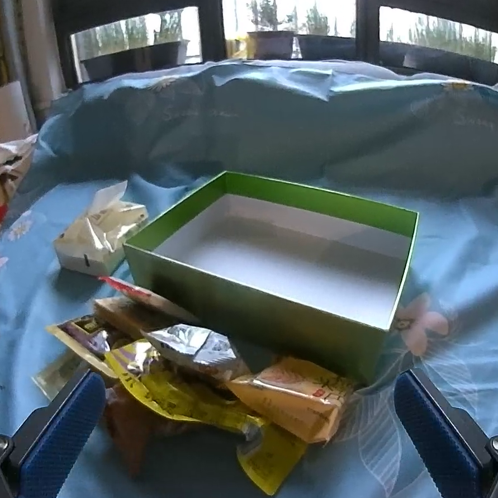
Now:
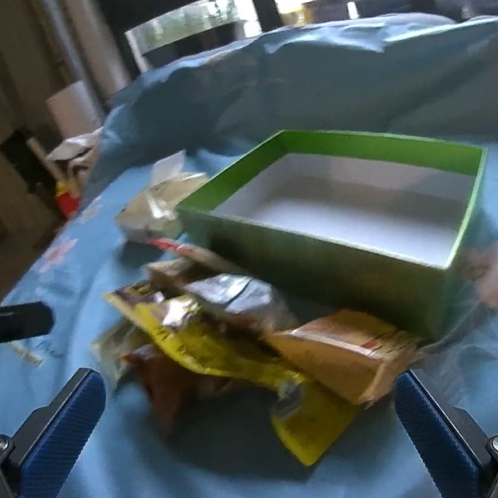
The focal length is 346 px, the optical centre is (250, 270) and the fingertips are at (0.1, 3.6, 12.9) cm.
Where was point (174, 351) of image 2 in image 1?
[142, 397]
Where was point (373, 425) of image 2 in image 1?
[322, 456]
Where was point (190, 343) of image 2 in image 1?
[157, 390]
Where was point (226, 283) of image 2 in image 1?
[187, 334]
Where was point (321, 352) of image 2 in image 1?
[278, 399]
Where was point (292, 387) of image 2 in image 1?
[253, 429]
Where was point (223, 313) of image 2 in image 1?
[189, 363]
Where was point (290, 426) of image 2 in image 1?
[253, 462]
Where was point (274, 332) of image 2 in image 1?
[232, 380]
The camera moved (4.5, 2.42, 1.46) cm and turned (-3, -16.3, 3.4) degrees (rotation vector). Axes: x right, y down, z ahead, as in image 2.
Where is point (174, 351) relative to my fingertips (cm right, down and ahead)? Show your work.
Match in image 1: (142, 397)
Lens distortion: significant, but it mostly cancels in the depth
Without the rotation = (142, 397) rotated by (3, 16.3, -3.4) degrees = (251, 375)
Parallax in x = 251 - 174 = 77 px
Pixels from centre = 251 - 250 = 1 px
Depth = (focal length * move right - pixels from centre * move ahead) / parallax = (346 * 4.5 - 1 * 1.46) / 77 = (1557 - 1.46) / 77 = 1555.54 / 77 = 20.2 cm
Right of the camera: about -4.6 cm
Down from the camera: about 4.9 cm
Offset = (right, down, depth) - fingertips = (-4.6, 4.9, 20.2) - (0.1, 3.6, 12.9) = (-4.7, 1.3, 7.3) cm
Would closing now pinch that exact spot? no
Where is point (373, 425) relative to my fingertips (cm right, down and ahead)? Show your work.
Match in image 1: (322, 456)
Lens distortion: significant, but it mostly cancels in the depth
Without the rotation = (322, 456) rotated by (3, 16.3, -3.4) degrees = (443, 444)
Parallax in x = 443 - 373 = 70 px
Pixels from centre = 443 - 250 = 193 px
Depth = (focal length * move right - pixels from centre * move ahead) / parallax = (346 * 4.5 - 193 * 1.46) / 70 = (1557 - 281.78) / 70 = 1275.22 / 70 = 18.2 cm
Right of the camera: about 7.4 cm
Down from the camera: about 9.1 cm
Offset = (right, down, depth) - fingertips = (7.4, 9.1, 18.2) - (0.1, 3.6, 12.9) = (7.3, 5.5, 5.3) cm
Would closing now pinch that exact spot? no
